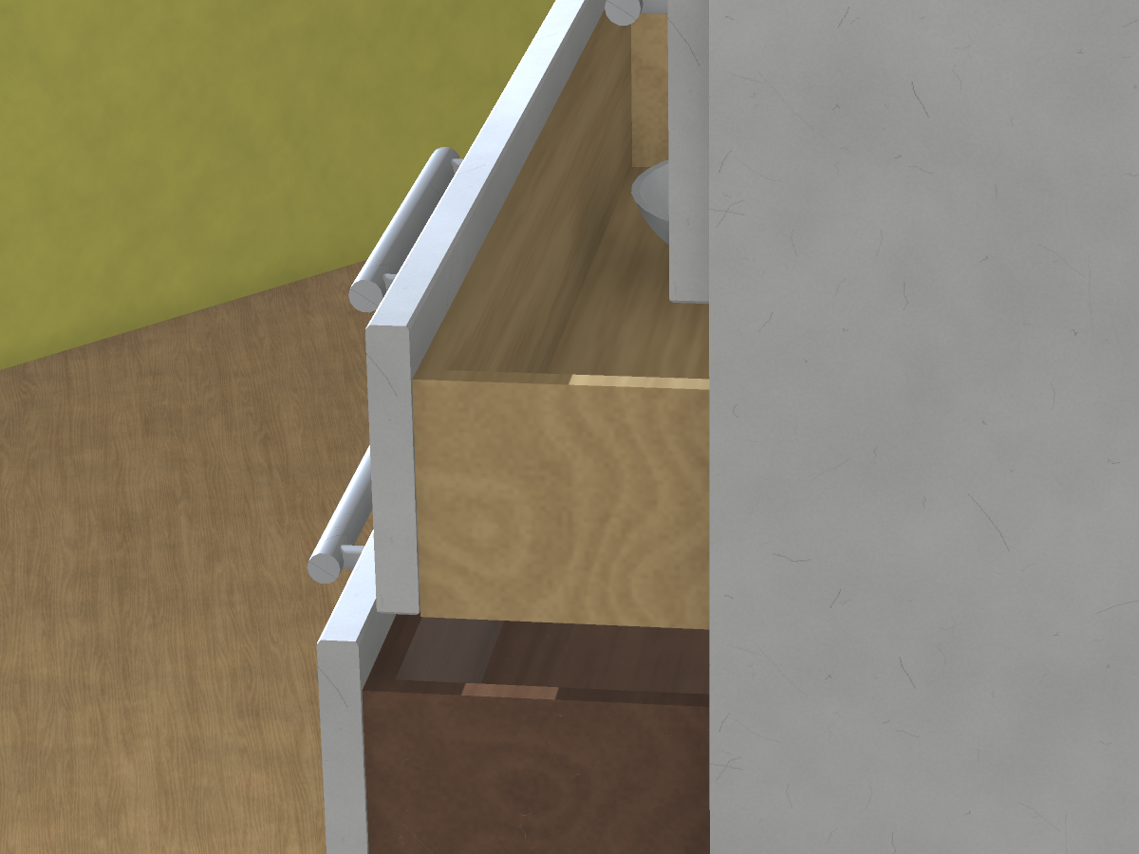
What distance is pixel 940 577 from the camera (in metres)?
0.896

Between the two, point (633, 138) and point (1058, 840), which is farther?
point (633, 138)

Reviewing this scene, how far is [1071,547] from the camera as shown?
888mm

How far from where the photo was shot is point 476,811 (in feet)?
3.132

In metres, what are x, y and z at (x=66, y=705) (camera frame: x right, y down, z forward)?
(-0.494, 0.274, 3.290)

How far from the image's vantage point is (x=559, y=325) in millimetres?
1132

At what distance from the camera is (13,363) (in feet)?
13.754

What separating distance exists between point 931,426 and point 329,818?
0.214 metres

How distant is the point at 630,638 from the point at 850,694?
9.04 inches

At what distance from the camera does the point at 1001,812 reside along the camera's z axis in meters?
0.919

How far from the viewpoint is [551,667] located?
3.657ft

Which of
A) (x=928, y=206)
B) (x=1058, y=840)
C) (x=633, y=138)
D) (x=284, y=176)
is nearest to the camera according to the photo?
(x=928, y=206)

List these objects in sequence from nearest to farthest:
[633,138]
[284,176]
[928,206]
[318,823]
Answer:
[928,206] < [633,138] < [318,823] < [284,176]

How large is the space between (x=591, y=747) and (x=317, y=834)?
2124 millimetres

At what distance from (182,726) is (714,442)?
240.5 cm

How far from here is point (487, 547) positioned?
924 mm

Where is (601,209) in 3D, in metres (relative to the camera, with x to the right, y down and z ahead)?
(0.012, -0.080, 1.231)

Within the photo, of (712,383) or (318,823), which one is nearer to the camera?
(712,383)

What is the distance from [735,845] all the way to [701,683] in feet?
0.558

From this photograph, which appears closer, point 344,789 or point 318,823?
point 344,789

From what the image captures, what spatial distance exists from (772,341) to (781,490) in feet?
0.139

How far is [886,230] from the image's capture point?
86.3cm

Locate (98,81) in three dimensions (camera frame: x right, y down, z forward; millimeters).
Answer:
(-587, -431, 4171)
